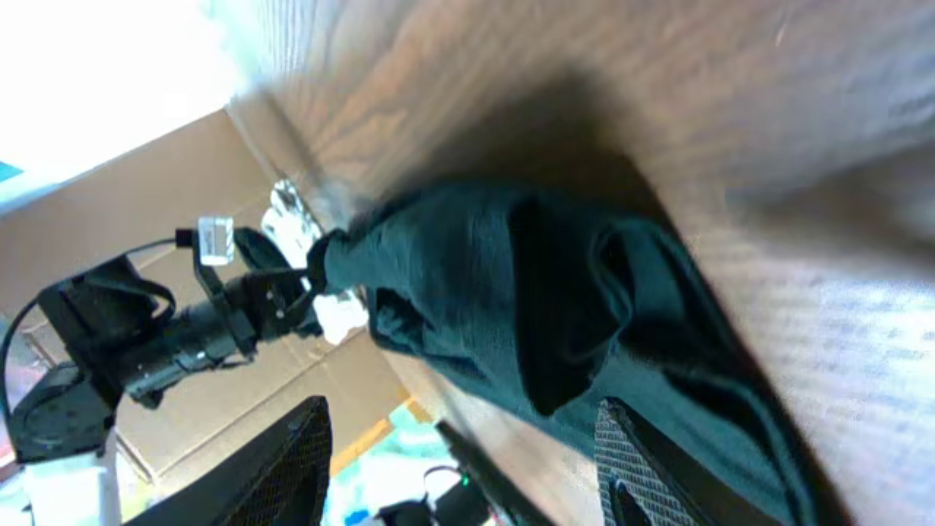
Prompt: What is the full left/right, up/down, forward/back move of the jaws toward the black fabric near [533, 290]?
Options: 0.6 inches right / 0.8 inches up / 0.9 inches forward | 0.6 inches right / 0.8 inches down / 0.9 inches forward
Response: 0.6 inches right / 0.8 inches up / 0.9 inches forward

